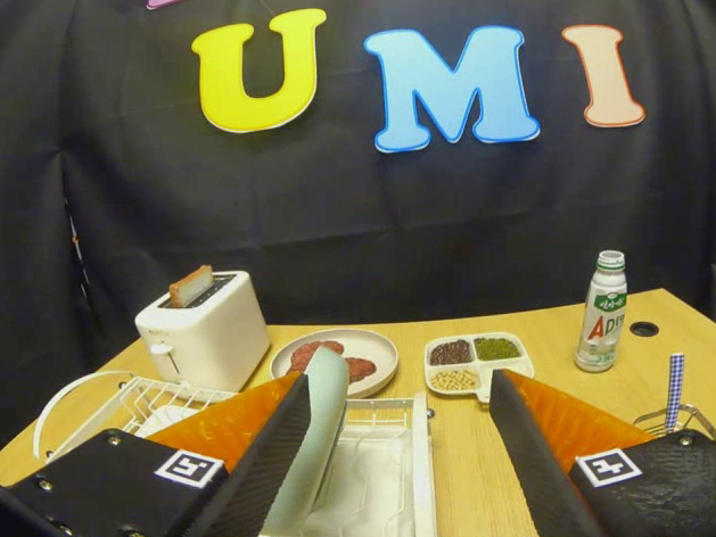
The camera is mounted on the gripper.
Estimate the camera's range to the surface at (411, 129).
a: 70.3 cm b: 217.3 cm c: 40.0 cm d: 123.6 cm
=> a
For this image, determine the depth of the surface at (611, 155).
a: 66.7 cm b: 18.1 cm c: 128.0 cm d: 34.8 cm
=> a
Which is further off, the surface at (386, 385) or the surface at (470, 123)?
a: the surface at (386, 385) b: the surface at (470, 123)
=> b
